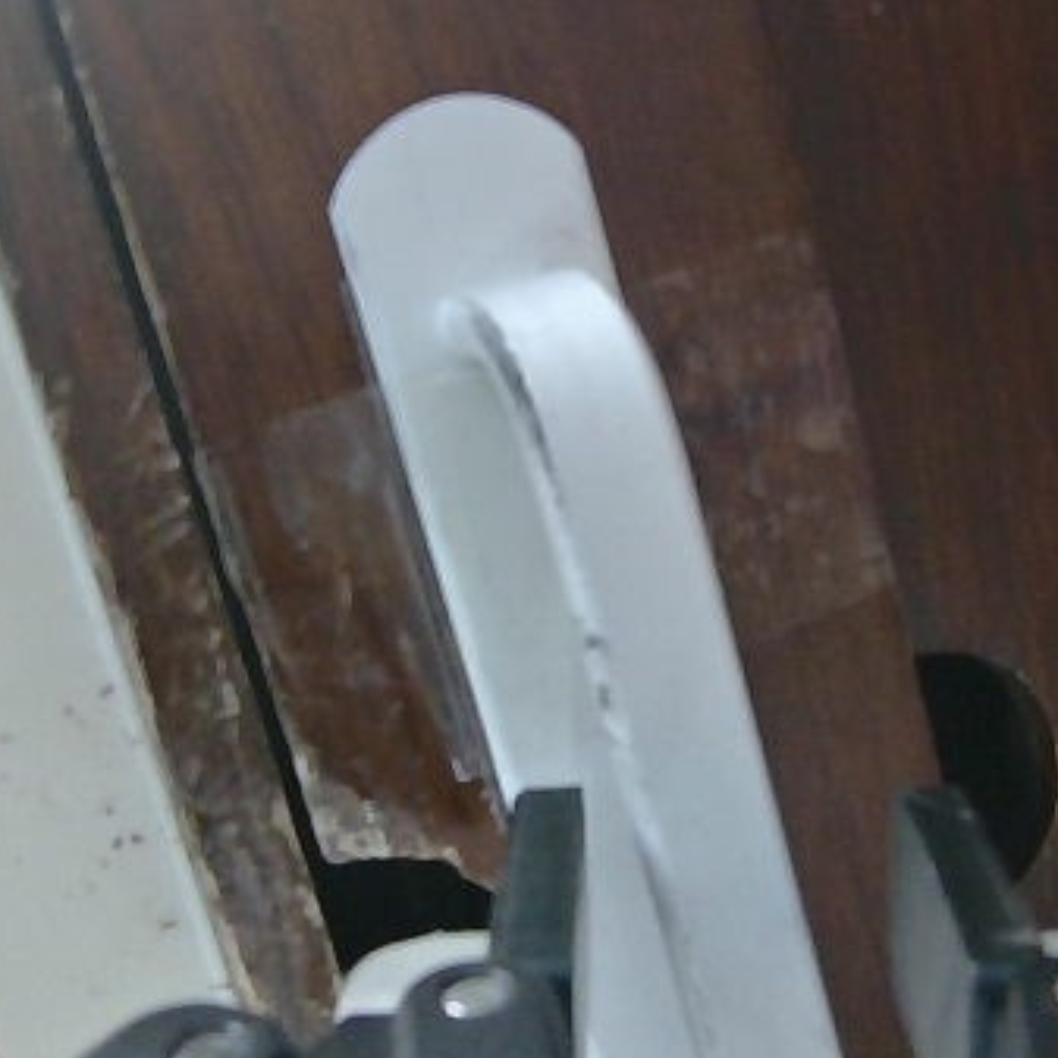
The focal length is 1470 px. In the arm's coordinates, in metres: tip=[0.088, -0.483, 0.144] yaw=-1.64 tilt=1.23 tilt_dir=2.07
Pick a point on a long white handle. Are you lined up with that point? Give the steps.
Long white handle: at (645, 682)
Spot straight below the gripper: (741, 842)
Offset right in the image ≈ -0.007 m
Offset up in the image ≈ 0.024 m
Image right, in the arm's axes = (cos(yaw), sin(yaw)) = (cos(-1.64), sin(-1.64)) = (-0.069, -0.998)
Image up, in the arm's axes = (-sin(yaw), cos(yaw)) = (0.998, -0.069)
Move = offset right * image right + offset up * image up = -0.007 * (-0.069, -0.998) + 0.024 * (0.998, -0.069) = (0.024, 0.005) m
Goal = tip + move = (0.088, -0.483) + (0.024, 0.005) = (0.112, -0.478) m
Distance to move = sqrt(0.024^2 + 0.005^2) = 0.025 m
Lined up (within 0.02 m)? 0.025 >= 0.02, so no
